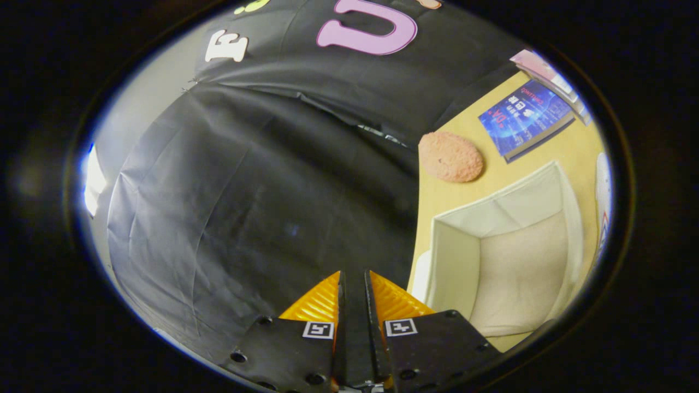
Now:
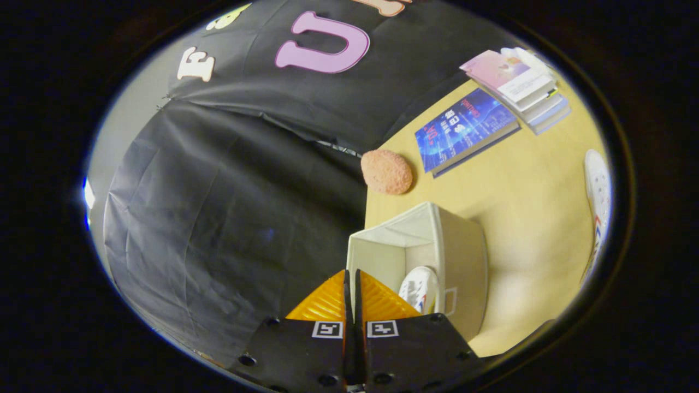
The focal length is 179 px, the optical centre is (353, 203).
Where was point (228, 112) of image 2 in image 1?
[262, 93]
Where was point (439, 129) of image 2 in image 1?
[507, 113]
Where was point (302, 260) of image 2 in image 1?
[341, 258]
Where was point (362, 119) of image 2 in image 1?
[411, 104]
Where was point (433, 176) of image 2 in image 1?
[506, 160]
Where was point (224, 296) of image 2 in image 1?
[239, 297]
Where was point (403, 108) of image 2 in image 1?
[455, 96]
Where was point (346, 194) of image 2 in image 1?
[392, 184]
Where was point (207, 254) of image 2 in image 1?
[224, 245]
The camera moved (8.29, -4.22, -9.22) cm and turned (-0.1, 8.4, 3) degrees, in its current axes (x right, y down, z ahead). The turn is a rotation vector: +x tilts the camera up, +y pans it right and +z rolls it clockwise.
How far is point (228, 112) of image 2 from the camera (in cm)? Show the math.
In image 1: (262, 93)
Lens distortion: too large to triangulate
Depth ≈ 61.9 cm
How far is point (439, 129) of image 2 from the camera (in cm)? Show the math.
In image 1: (507, 113)
Lens distortion: too large to triangulate
Depth ≈ 38.3 cm
